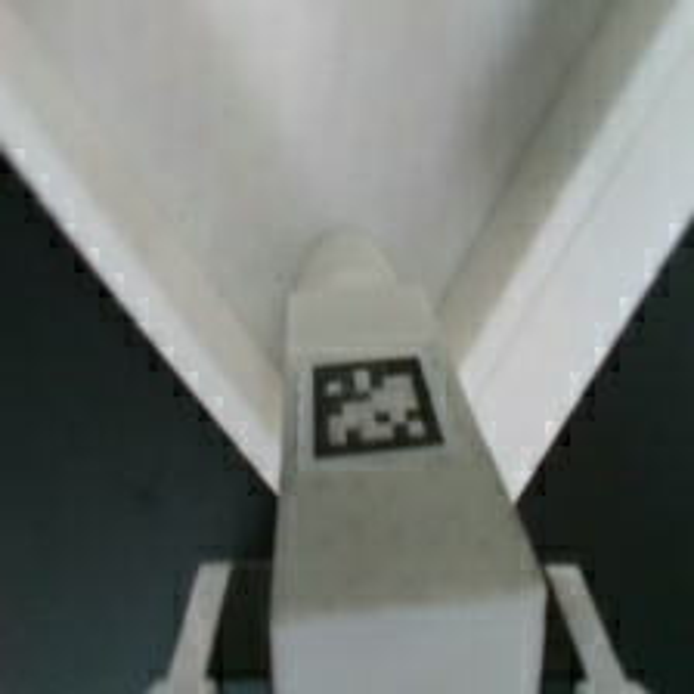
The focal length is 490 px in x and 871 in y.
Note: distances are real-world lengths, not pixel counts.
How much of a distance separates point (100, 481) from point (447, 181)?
116 millimetres

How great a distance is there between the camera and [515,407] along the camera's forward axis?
12.5 centimetres

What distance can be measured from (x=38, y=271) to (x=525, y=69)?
13.7cm

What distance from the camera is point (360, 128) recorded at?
0.439 feet

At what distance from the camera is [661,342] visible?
0.519 ft

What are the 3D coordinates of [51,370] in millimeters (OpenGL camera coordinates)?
(-87, -5, -142)

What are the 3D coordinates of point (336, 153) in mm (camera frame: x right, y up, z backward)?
(-4, 29, -135)

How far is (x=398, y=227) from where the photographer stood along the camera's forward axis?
0.459 ft

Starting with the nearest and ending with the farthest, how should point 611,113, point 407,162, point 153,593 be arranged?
point 611,113 < point 407,162 < point 153,593

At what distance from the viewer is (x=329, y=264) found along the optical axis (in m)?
0.129

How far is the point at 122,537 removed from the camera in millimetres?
155

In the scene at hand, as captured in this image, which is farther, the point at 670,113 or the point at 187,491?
the point at 187,491

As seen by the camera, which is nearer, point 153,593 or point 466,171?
point 466,171

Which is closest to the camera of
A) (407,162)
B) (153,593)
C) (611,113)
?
(611,113)

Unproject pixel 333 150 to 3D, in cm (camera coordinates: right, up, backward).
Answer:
(-0.5, 3.0, -13.4)

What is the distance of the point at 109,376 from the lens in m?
0.144

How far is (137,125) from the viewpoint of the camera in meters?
0.129

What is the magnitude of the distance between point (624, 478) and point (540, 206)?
8.0 centimetres

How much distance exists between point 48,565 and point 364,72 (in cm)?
13.0

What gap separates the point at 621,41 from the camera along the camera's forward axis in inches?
4.73

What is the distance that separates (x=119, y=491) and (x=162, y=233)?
0.174 feet

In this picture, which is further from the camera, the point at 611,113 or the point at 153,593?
the point at 153,593
